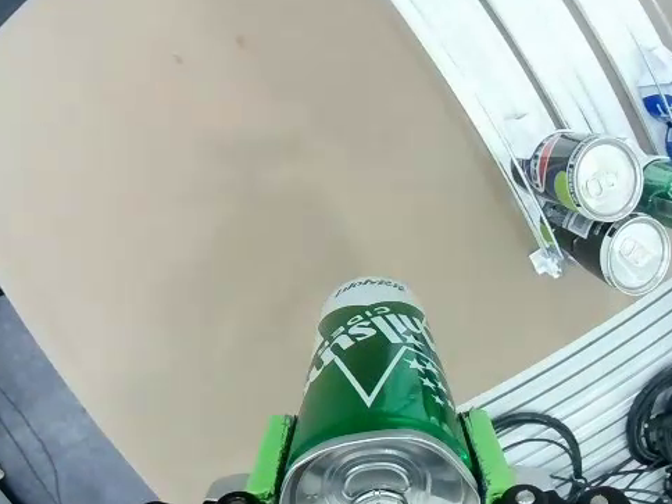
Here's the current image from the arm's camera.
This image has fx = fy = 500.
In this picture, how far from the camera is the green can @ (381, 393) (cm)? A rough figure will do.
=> approx. 12 cm
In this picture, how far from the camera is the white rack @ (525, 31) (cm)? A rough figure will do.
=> approx. 39 cm
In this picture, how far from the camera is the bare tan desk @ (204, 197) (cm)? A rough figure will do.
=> approx. 45 cm
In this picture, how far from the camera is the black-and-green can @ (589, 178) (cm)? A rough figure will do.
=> approx. 29 cm
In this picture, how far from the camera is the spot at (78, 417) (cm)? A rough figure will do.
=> approx. 153 cm
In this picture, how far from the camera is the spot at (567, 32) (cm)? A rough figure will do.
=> approx. 39 cm
